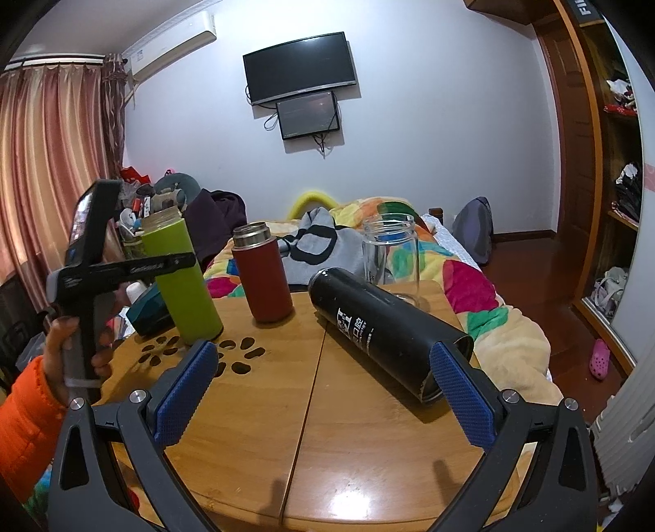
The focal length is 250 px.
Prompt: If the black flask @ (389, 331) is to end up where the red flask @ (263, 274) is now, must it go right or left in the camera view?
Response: left

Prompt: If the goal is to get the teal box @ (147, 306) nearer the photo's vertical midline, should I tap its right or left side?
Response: left

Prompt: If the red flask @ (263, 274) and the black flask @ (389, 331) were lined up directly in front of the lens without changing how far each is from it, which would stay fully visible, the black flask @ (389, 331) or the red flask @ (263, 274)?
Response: the black flask

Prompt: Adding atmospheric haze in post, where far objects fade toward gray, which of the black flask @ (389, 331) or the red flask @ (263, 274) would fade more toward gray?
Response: the red flask

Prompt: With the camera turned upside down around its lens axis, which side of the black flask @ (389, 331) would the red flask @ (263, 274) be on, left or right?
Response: right

